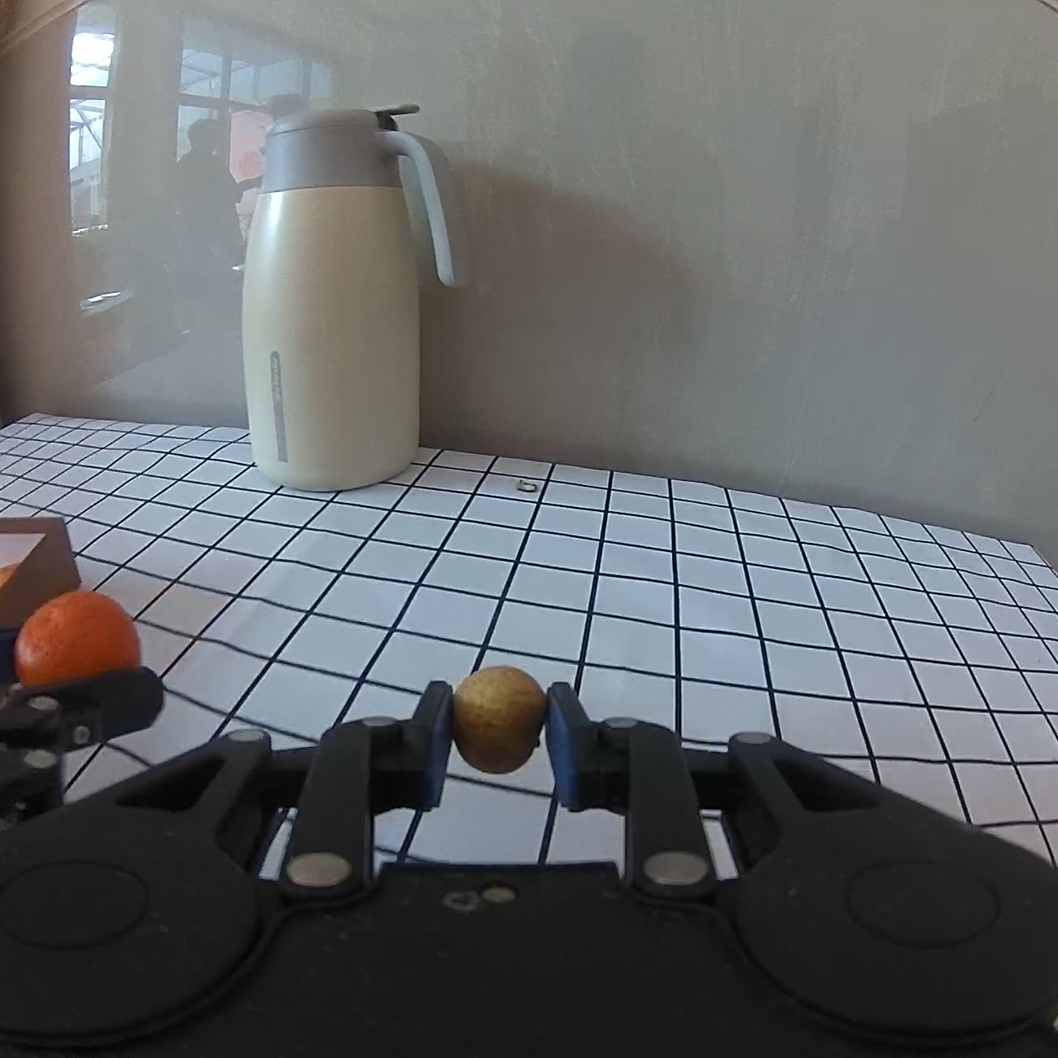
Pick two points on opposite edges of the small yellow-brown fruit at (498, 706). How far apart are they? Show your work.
True span ≈ 2.5 cm
Opposite edges: (498, 666), (498, 773)
Apparent span = 773 − 666 = 107 px
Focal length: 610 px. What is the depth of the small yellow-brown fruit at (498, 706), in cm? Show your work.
Depth = focal length × true span ÷ apparent span = 610 × 2.5 ÷ 107 = 14.3 cm
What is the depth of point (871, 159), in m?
0.335
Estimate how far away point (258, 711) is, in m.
0.248
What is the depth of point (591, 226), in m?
0.422
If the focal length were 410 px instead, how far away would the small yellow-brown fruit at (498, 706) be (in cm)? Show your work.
Depth = focal length × true span ÷ apparent span = 410 × 2.5 ÷ 107 = 9.6 cm
